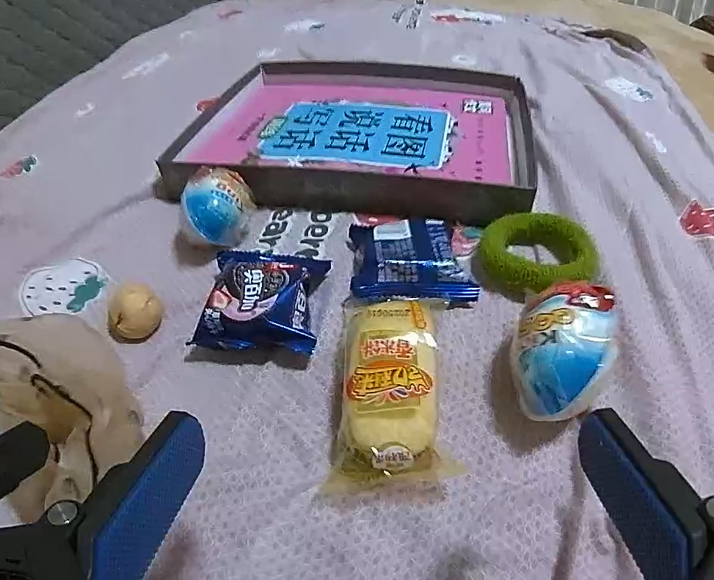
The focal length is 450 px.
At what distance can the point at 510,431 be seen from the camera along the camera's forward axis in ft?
0.625

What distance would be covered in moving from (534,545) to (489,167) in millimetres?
294

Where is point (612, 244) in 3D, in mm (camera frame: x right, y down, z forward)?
(179, -32, 279)

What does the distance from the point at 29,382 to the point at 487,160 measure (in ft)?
1.191

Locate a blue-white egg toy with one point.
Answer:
(214,210)

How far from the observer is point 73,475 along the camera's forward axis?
0.145 meters

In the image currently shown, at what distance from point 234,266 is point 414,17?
26.54 inches

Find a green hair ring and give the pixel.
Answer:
[538, 254]

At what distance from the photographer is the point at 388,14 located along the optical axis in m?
0.713

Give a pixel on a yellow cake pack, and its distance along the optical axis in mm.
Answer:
(390, 392), 178 mm

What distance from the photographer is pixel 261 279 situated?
248 mm

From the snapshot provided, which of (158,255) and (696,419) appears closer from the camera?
(696,419)

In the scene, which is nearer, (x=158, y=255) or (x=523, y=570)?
(x=523, y=570)

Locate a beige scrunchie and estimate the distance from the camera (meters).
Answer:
[53, 401], 0.158 meters

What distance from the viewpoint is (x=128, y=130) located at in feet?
1.464

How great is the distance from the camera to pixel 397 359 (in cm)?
18.9

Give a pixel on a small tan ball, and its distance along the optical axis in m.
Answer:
[133,310], 0.241 m

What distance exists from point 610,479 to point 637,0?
2.919 meters

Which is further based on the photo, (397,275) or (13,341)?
(397,275)

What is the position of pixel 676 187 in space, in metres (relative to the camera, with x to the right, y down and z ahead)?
(0.285, -0.092, 0.322)

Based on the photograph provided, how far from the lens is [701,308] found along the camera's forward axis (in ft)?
0.750

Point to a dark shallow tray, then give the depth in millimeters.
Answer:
(359,193), 322 millimeters

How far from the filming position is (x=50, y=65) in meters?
0.630
